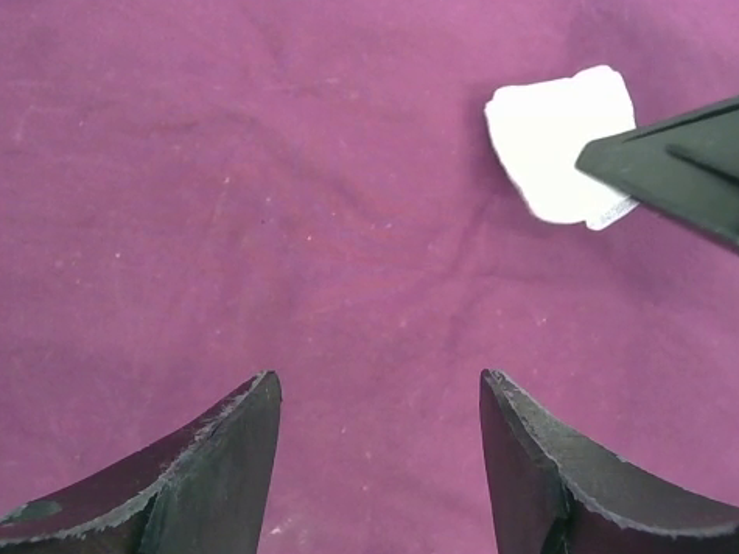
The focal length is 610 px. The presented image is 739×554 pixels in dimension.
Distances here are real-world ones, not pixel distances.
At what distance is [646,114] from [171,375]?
281mm

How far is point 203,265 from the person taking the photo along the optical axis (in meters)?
0.25

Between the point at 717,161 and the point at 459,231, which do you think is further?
the point at 459,231

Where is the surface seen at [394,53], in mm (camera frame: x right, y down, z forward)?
(12, -101, 275)

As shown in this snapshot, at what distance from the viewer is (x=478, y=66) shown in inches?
11.43

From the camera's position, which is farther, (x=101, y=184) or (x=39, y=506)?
(x=101, y=184)

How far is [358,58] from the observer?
0.883 ft

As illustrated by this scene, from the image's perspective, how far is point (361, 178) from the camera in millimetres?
271

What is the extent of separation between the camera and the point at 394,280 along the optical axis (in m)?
0.28

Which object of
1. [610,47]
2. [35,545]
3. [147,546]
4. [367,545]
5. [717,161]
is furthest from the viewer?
[610,47]

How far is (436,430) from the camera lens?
0.939 feet

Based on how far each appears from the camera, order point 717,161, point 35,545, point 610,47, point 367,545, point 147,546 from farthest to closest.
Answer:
point 610,47, point 367,545, point 717,161, point 147,546, point 35,545

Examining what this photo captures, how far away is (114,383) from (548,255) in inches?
8.20

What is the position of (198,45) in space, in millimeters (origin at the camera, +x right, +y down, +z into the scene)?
(-68, -92, 246)

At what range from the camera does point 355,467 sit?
27.2cm

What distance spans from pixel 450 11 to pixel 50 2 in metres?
0.17

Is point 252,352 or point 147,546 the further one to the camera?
point 252,352

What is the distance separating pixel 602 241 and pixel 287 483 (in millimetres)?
202

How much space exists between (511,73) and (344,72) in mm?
87

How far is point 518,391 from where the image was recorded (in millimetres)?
127

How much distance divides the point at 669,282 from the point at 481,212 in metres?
0.13

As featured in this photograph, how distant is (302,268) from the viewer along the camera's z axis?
26.2 centimetres

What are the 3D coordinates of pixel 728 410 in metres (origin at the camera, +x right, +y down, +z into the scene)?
(0.223, 0.083, 0.358)
